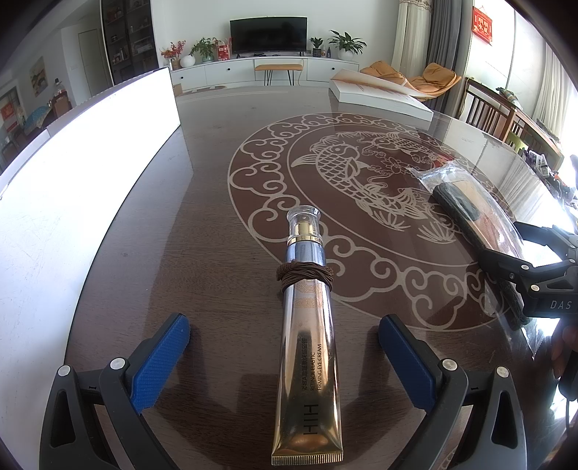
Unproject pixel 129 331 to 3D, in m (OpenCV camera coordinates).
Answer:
(-0.094, 0.055, 0.099)

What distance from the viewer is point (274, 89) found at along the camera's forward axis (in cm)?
39.3

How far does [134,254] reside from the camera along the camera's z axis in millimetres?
134

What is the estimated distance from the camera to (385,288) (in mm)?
117

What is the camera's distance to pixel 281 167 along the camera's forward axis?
19.2 centimetres

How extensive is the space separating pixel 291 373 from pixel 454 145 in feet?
1.318

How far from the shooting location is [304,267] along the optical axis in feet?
0.338

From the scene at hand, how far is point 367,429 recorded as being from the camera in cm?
6.9

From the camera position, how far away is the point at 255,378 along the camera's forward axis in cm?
9.0

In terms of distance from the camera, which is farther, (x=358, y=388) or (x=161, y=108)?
(x=161, y=108)

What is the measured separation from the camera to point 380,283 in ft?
0.392

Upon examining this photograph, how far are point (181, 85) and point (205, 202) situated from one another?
288.5 centimetres

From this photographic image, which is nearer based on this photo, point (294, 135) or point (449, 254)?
point (449, 254)

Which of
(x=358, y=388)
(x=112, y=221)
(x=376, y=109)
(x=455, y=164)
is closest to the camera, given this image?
(x=358, y=388)

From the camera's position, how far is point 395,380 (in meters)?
0.084

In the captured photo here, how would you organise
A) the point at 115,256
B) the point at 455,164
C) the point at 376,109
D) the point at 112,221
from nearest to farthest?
the point at 115,256 → the point at 112,221 → the point at 455,164 → the point at 376,109

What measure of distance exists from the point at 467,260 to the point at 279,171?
17.0 cm

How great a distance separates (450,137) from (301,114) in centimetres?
27.6

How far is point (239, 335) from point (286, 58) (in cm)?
269.9

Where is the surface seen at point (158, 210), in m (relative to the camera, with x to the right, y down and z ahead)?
(-0.107, -0.022, 0.161)

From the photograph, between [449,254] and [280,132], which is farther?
[280,132]

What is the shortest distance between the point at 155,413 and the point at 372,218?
0.598 feet

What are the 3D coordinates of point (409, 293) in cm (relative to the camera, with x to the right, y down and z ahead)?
(7.1, 3.3, 11.5)
